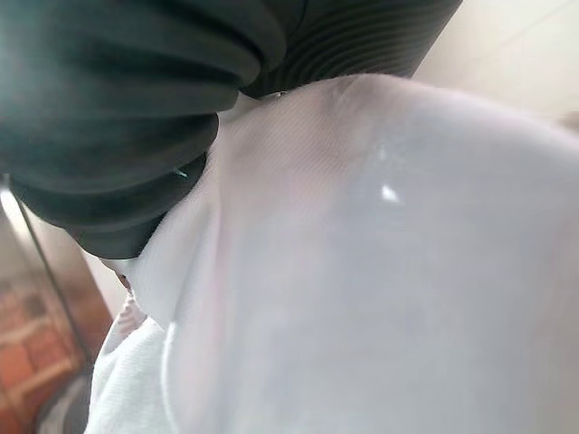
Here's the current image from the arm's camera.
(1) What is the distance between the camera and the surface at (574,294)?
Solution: 7.9 cm
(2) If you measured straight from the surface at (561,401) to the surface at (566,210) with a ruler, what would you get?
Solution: 5.3 cm
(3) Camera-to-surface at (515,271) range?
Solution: 8.4 cm
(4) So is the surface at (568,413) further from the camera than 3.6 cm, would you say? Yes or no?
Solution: Yes
